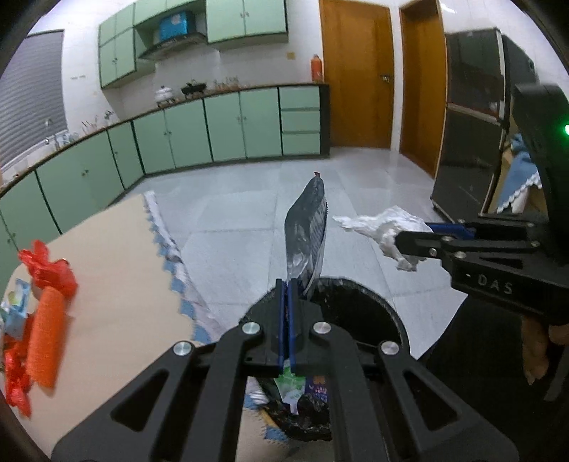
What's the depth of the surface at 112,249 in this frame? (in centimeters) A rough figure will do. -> 25 centimeters
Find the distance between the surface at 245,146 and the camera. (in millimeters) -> 2024 millimeters
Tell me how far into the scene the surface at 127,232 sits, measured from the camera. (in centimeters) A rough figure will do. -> 29 centimeters
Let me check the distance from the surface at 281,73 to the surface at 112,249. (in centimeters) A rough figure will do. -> 254 centimeters
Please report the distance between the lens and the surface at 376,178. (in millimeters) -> 1690 millimeters
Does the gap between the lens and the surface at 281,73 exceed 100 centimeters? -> Yes
